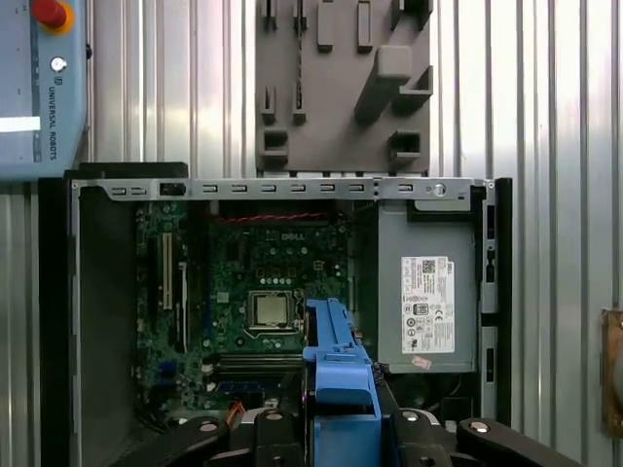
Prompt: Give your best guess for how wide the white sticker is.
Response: 0.042 metres

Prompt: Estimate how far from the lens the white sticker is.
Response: 0.308 metres

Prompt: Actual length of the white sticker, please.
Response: 0.077 metres

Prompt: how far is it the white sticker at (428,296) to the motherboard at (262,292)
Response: 0.200 metres

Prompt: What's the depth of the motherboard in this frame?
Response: 0.440 metres

